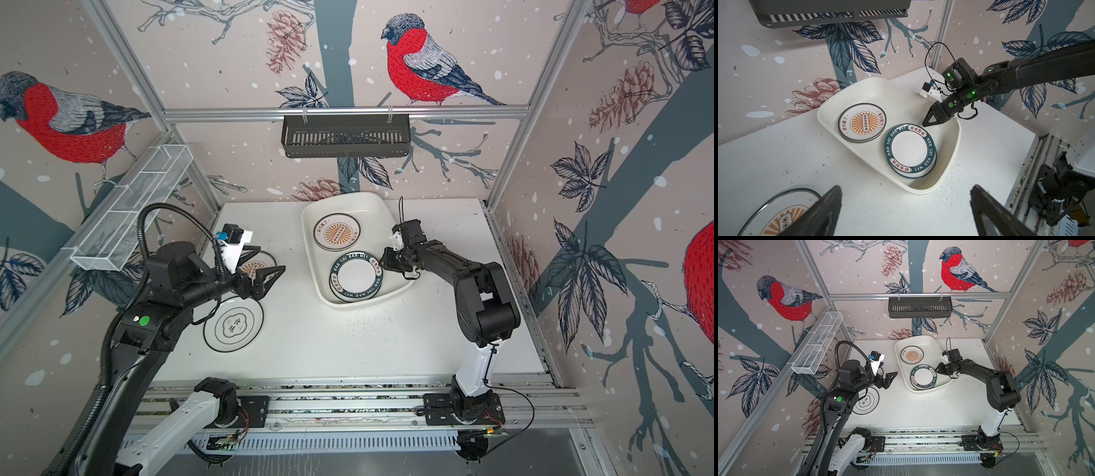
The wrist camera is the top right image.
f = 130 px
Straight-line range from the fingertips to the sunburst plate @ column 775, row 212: 442 millimetres.
